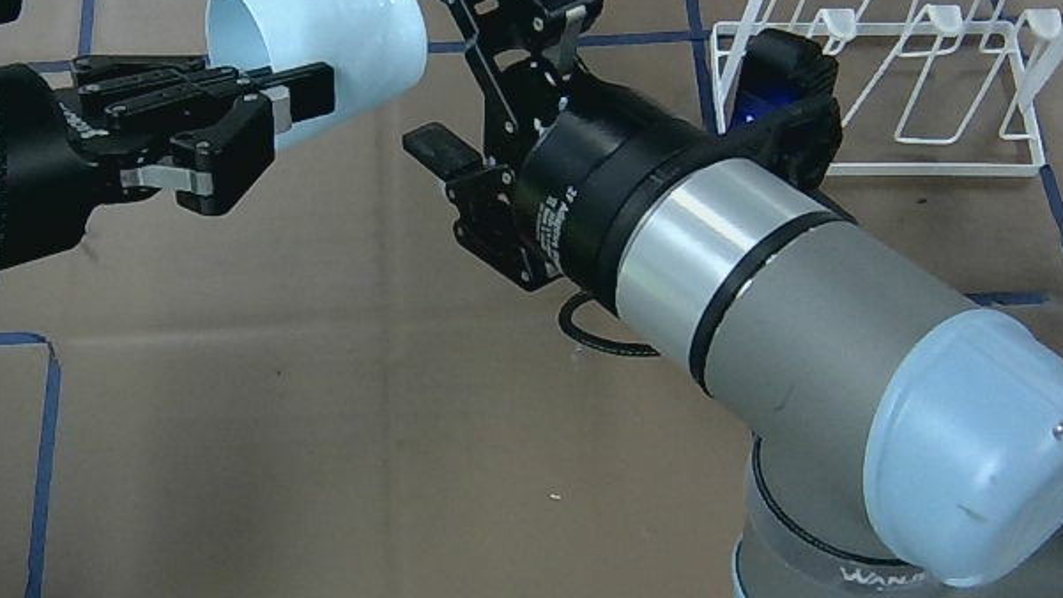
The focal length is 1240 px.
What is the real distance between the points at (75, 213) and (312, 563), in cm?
40.9
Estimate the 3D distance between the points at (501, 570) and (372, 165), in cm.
32.5
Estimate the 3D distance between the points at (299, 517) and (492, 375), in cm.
16.5
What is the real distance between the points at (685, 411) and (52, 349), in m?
0.450
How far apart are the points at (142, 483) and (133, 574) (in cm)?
6.3
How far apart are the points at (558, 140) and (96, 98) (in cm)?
18.3
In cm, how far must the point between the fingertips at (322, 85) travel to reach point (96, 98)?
10.3
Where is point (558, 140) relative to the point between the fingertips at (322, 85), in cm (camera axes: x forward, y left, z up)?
-8.1, -9.1, -3.7
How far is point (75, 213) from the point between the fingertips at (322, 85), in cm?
13.7
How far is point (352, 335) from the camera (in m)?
0.884
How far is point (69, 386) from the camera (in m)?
0.875
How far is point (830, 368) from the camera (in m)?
0.379
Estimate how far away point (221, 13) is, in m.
0.573
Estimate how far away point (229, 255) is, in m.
0.917
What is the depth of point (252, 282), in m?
0.904
